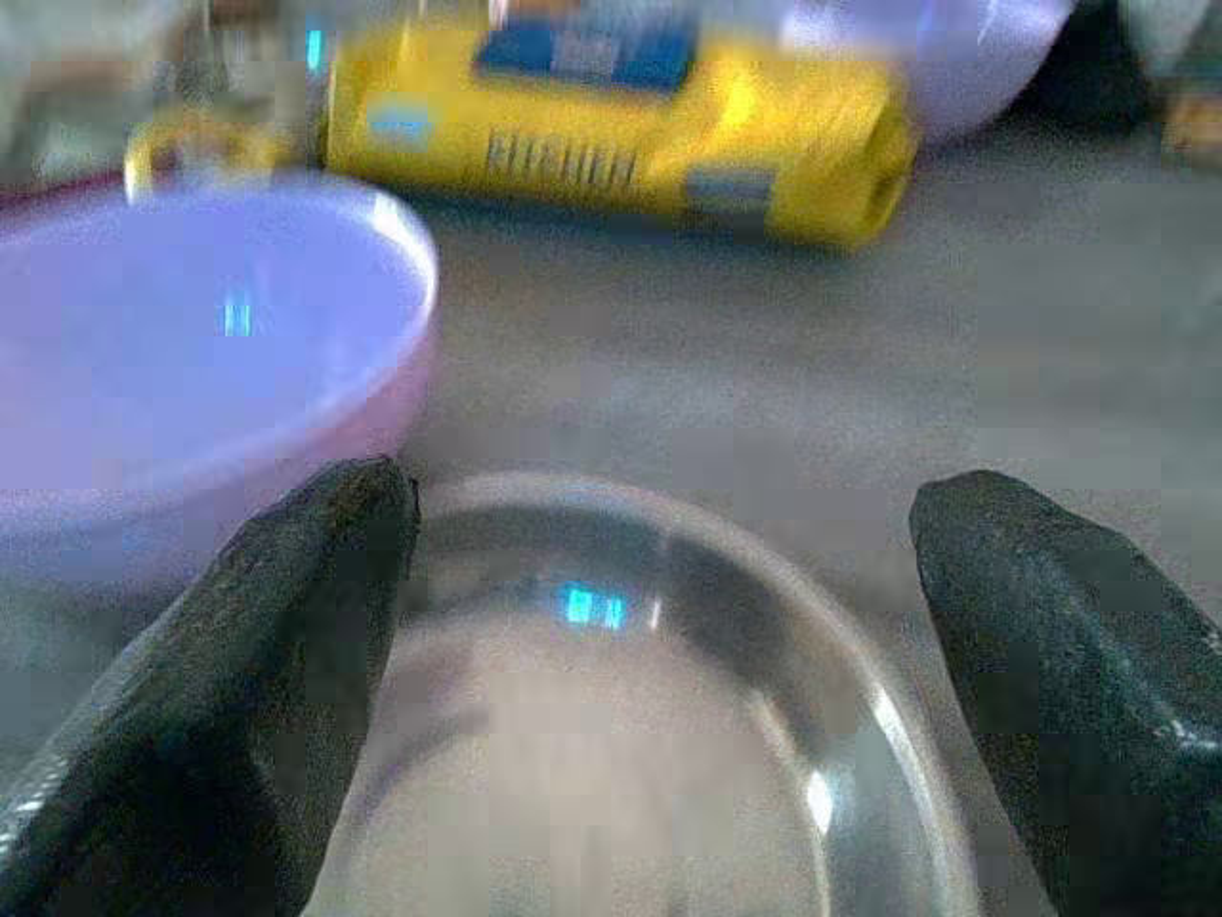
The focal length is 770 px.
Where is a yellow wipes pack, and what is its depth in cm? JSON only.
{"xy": [673, 123], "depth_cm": 28.1}
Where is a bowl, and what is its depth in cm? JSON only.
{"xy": [210, 342], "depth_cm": 22.8}
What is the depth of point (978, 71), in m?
0.343
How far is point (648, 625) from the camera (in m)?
0.166
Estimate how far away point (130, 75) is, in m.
0.428
